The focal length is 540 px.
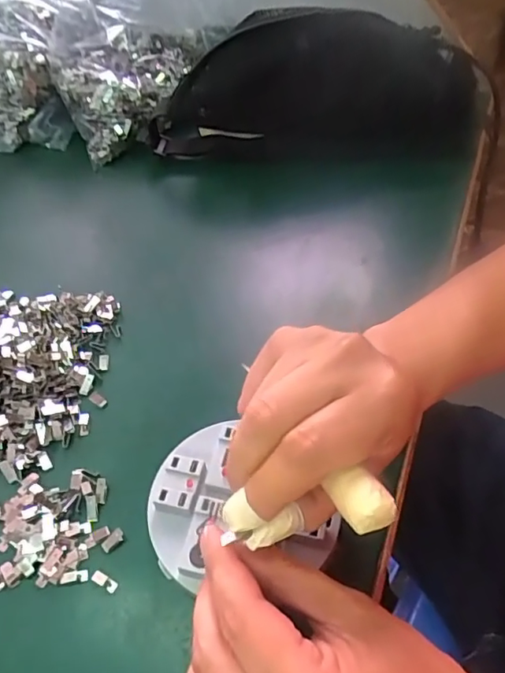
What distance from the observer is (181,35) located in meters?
0.60

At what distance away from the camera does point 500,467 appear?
0.49m

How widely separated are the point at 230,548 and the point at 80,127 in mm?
475

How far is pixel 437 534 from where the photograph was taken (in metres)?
0.46

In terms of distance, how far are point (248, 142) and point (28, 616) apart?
428mm

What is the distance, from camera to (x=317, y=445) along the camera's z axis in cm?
20.3

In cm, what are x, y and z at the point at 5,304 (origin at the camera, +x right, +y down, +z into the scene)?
(-19.4, -2.5, 42.1)

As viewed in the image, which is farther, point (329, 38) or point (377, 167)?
point (377, 167)

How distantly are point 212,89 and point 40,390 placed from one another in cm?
30.1

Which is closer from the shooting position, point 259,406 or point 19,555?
point 259,406

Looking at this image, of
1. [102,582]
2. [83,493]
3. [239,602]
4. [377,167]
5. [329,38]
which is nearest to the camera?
[239,602]

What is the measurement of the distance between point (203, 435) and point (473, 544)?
10.80 inches

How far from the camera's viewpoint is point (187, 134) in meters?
0.54

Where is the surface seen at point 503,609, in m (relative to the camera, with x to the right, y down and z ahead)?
(0.193, 0.211, 0.415)

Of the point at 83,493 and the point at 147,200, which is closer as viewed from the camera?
the point at 83,493

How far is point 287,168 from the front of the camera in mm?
514

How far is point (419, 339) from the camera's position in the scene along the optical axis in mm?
294

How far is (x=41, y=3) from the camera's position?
0.56 m

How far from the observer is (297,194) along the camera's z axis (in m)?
0.53

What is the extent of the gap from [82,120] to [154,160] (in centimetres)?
8.8

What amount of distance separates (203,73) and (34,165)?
220 mm

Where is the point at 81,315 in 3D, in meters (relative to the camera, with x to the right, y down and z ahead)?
(-0.127, -0.016, 0.402)

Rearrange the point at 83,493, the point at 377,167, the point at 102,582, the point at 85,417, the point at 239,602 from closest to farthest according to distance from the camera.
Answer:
the point at 239,602 < the point at 102,582 < the point at 83,493 < the point at 85,417 < the point at 377,167
